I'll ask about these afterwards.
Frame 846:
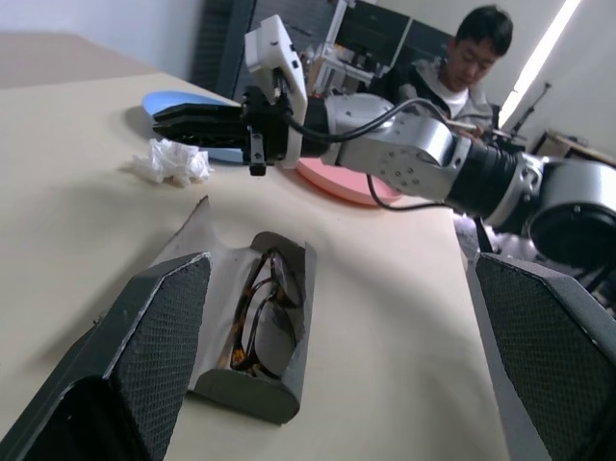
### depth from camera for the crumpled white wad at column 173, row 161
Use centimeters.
It's roughly 40.2 cm from the lens.

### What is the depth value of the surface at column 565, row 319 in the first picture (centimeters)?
About 6.7 cm from the camera.

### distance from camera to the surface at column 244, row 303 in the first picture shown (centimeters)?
27.8 cm or so.

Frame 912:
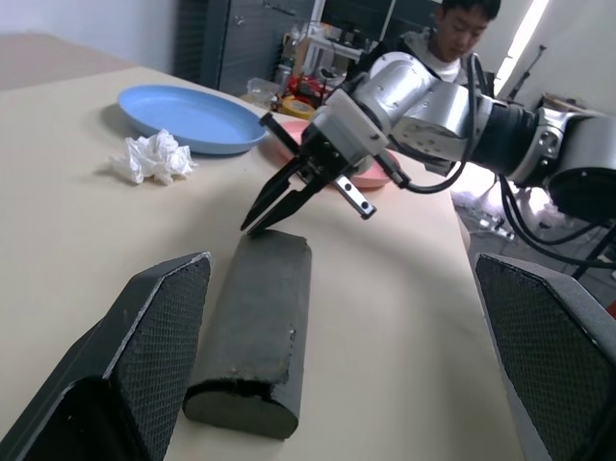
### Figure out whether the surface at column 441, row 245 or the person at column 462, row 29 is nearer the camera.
the surface at column 441, row 245

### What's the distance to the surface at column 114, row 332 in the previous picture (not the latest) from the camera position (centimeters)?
6.3 cm.

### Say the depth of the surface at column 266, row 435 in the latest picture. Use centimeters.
Around 19.9 cm.

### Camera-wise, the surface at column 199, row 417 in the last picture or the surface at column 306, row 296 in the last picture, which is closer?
That's the surface at column 199, row 417 in the last picture.

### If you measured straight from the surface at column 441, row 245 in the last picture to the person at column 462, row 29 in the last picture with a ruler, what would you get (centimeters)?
About 83.9 cm, straight-line.

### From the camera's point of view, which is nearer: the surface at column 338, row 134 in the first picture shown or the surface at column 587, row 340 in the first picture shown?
The surface at column 587, row 340 in the first picture shown is in front.

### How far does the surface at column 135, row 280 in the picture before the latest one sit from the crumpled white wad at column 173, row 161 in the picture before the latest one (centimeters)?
About 35.3 cm apart.

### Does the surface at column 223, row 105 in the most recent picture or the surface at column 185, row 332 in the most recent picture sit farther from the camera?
The surface at column 223, row 105 in the most recent picture, it's more distant.

